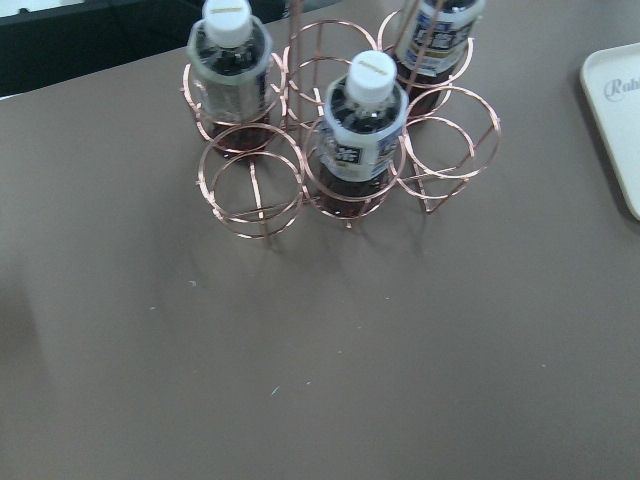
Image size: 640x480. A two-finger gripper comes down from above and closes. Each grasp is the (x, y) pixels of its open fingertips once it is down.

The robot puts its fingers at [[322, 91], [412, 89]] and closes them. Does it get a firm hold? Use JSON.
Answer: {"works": true}

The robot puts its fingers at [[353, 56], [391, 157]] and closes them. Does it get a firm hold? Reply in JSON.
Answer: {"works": true}

